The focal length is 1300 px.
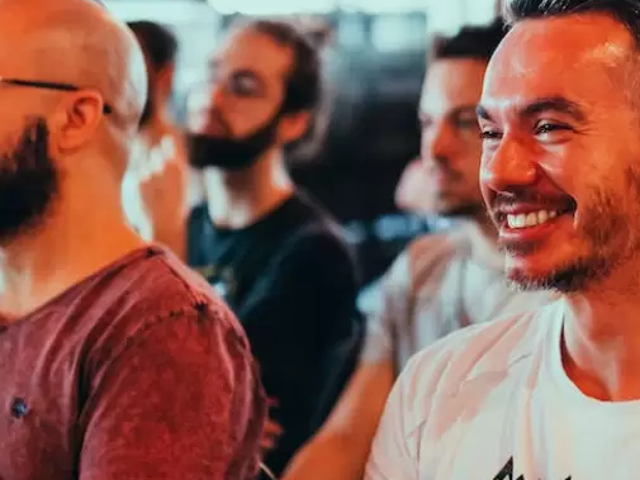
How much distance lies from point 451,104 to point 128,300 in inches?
37.8

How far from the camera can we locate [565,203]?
124 cm

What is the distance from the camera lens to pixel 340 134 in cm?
330

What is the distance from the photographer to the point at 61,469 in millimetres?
1523

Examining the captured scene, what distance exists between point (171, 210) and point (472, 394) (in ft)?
4.82

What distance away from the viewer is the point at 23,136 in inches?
65.4

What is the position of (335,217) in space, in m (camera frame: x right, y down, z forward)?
(0.04, -0.06, 3.39)

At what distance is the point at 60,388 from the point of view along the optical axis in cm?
153

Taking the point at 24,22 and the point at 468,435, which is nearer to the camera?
the point at 468,435

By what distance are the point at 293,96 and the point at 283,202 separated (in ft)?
1.19

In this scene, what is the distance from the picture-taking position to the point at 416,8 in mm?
3425

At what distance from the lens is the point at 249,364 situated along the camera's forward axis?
5.20ft

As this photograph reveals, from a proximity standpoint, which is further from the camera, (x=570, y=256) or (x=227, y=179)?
(x=227, y=179)

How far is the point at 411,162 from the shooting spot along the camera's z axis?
11.0 ft

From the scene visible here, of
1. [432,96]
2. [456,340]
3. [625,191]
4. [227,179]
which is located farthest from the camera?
[227,179]

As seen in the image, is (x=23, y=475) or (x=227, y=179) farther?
(x=227, y=179)

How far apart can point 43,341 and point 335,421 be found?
0.99 m

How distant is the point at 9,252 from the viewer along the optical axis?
1.68 metres

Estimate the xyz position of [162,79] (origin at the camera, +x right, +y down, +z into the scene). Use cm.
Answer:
(-37, -38, 305)

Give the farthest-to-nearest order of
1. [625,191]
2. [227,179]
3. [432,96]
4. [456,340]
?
[227,179] > [432,96] > [456,340] > [625,191]

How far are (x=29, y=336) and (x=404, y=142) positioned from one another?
1934mm

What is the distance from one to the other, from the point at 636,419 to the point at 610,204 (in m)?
0.21

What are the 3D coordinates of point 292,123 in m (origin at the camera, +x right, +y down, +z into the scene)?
(-0.06, -0.27, 2.96)
